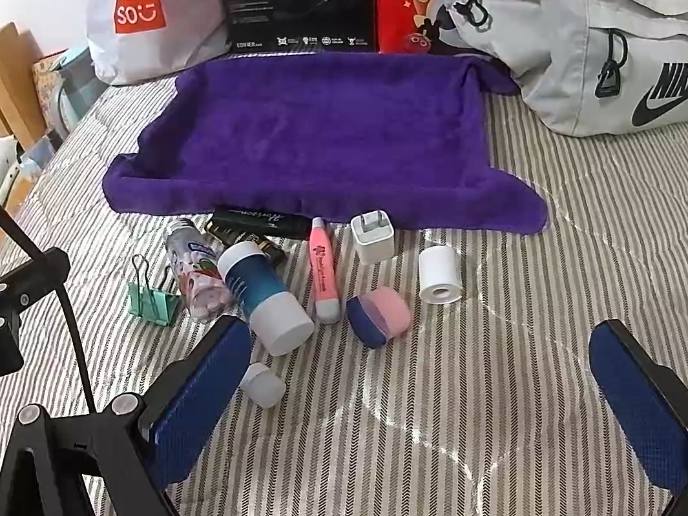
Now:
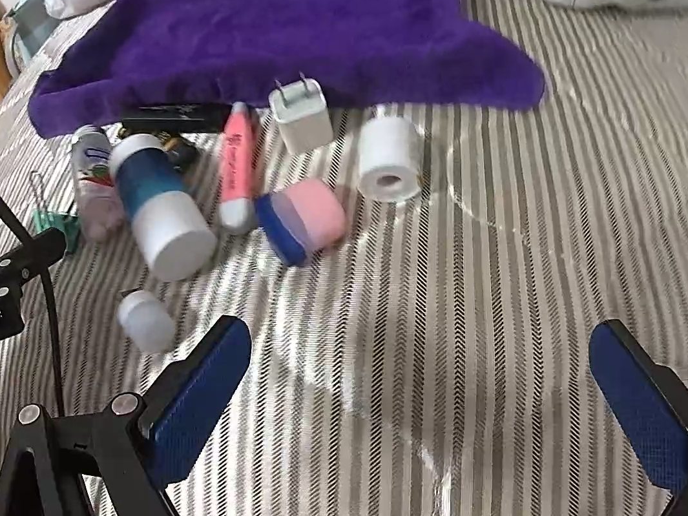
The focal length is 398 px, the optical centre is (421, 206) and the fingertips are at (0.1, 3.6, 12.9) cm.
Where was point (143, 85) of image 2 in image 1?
[231, 193]
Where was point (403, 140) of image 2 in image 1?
[451, 264]
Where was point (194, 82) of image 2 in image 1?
[278, 197]
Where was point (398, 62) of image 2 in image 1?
[442, 203]
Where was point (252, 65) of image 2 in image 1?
[322, 185]
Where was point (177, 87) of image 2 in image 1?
[262, 198]
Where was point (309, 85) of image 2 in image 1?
[381, 216]
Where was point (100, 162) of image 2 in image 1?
[202, 256]
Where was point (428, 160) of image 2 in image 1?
[464, 274]
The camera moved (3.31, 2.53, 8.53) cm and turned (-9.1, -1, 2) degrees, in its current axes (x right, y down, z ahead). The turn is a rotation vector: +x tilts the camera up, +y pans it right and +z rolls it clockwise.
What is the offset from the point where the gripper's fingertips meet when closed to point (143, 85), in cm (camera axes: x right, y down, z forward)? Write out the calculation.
Match in image 1: (231, 193)
Lens distortion: too large to triangulate
Depth ≈ 19.8 cm
Right of the camera ≈ -17.6 cm
Down from the camera ≈ -7.6 cm
From the fingertips = (right, down, depth) - fingertips = (-17.6, -7.6, 19.8) - (0.1, 3.6, 12.9) = (-17.7, -11.2, 6.9) cm
Between the fingers? no
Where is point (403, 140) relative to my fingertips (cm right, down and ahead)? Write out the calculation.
Match in image 1: (451, 264)
Lens distortion: small
Without the rotation = (451, 264) rotated by (9.1, 1, -2) degrees = (459, 199)
Disparity in y = 199 - 140 = 59 px
Pixels from centre = 199 - 206 = -7 px
Depth = (focal length · move down - pixels from centre · move ahead) / disparity = (398 · 2.53 - (-7) · 8.53) / 59 = (1006.94 - (-59.71)) / 59 = 1066.65 / 59 = 18.1 cm
Right of the camera = (x - centre x) · depth / focal length = (403 - 421) · 18.1 / 398 = -0.8 cm
Down from the camera = (y - centre y) · depth / focal length = (140 - 206) · 18.1 / 398 = -3.0 cm
From the fingertips = (right, down, depth) - fingertips = (-0.8, -3.0, 18.1) - (0.1, 3.6, 12.9) = (-0.9, -6.6, 5.2) cm
Between the fingers? no
